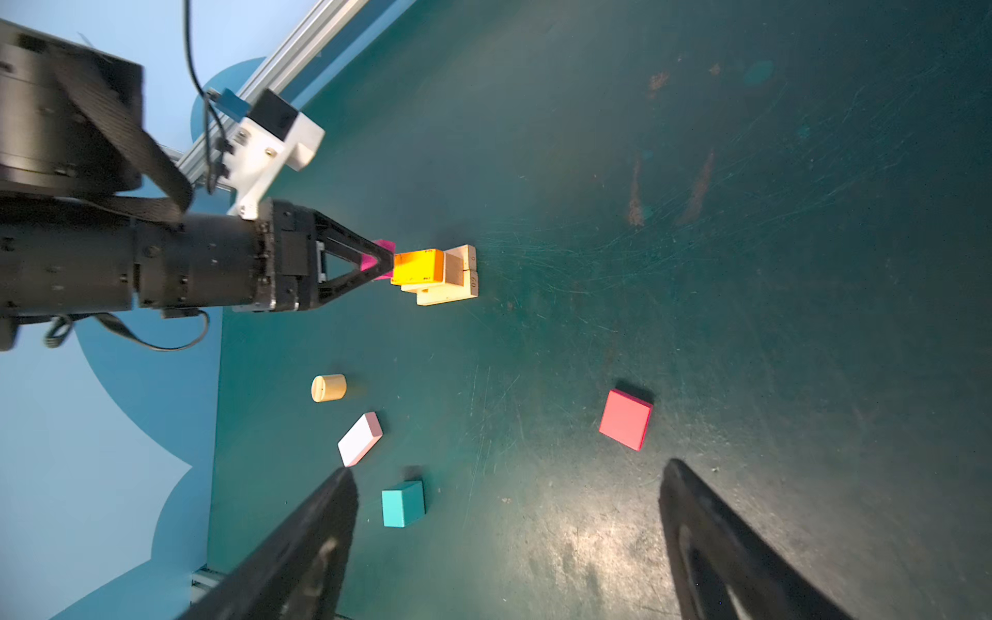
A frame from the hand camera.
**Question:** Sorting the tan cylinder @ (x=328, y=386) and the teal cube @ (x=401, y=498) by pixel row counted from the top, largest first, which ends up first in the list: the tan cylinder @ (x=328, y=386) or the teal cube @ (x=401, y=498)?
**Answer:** the teal cube

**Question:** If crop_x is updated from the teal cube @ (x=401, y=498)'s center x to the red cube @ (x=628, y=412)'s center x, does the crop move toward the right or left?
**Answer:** right

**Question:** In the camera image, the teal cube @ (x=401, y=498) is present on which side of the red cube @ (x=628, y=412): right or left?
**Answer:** left

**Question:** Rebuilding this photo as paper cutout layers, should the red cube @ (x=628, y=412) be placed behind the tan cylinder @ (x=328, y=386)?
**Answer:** no

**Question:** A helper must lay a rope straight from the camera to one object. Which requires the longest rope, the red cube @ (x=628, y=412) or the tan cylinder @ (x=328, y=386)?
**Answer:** the tan cylinder

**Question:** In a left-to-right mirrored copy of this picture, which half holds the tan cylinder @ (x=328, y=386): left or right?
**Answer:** right

